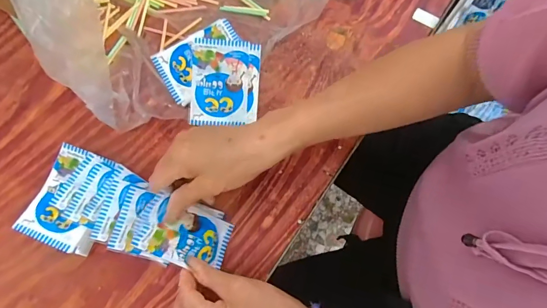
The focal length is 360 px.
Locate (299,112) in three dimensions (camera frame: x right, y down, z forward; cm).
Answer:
(2.4, -3.8, 33.1)

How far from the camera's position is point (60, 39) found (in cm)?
28.7

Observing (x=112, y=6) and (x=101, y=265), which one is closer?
(x=101, y=265)

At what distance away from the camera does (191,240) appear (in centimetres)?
36.1

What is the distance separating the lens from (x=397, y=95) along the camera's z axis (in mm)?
327

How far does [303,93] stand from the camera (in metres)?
0.440

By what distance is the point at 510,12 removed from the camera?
0.279 metres

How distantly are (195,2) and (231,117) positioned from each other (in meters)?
0.168

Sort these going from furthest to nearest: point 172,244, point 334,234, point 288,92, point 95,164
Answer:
point 334,234 > point 288,92 > point 95,164 > point 172,244

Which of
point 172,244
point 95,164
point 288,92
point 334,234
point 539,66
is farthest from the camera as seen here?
point 334,234

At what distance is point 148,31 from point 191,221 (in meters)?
0.255

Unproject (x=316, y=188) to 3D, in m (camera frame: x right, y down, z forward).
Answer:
(0.049, 0.039, 0.414)

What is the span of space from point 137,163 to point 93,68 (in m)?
0.148

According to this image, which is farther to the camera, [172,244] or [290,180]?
[290,180]

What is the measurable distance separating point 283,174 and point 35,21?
0.271m

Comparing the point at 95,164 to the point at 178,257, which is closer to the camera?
the point at 178,257

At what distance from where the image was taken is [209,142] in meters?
0.327

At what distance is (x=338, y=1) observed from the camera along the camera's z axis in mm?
465

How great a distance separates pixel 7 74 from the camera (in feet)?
1.478

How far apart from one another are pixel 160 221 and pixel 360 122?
0.700ft

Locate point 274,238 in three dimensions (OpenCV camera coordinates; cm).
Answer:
(0.1, 9.4, 39.9)

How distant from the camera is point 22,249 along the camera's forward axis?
0.407m
